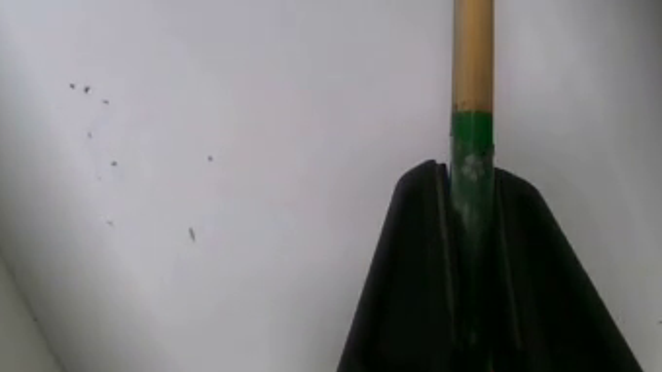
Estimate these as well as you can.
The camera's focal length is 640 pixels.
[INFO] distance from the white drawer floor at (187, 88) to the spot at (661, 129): 156 millimeters.
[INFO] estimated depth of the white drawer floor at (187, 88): 208 millimeters.
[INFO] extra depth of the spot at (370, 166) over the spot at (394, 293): 110 millimeters.
